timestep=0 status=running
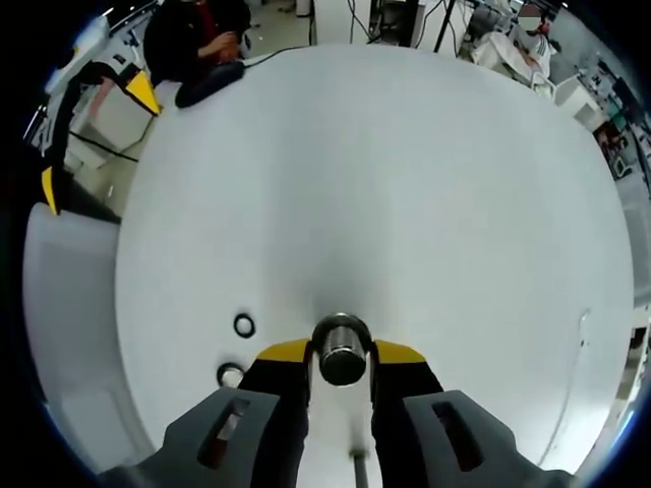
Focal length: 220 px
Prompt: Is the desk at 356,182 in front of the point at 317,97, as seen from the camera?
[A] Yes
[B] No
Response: [A] Yes

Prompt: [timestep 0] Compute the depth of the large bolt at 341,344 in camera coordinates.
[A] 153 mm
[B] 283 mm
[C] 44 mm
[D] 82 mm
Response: [D] 82 mm

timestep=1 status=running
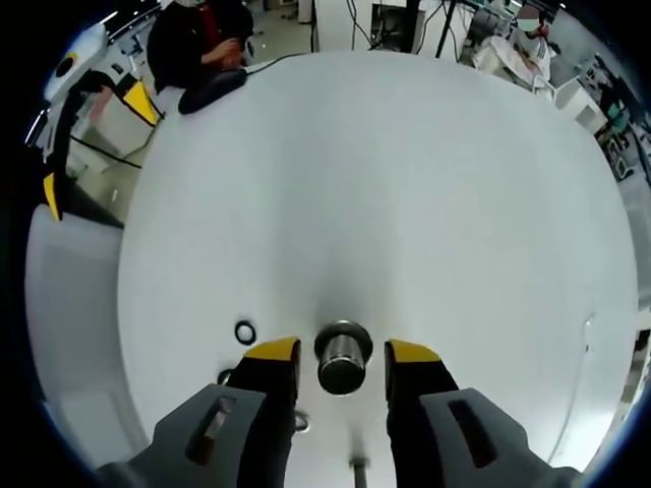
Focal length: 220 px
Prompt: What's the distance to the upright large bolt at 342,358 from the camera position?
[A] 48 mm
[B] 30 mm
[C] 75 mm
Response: [C] 75 mm

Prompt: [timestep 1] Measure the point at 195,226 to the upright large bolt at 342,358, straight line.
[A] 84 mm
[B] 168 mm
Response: [B] 168 mm

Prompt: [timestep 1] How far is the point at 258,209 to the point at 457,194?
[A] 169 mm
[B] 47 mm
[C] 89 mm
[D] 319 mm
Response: [A] 169 mm

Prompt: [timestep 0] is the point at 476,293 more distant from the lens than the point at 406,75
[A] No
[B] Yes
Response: [A] No

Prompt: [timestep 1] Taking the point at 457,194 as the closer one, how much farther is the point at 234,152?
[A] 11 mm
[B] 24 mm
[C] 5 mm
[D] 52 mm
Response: [B] 24 mm

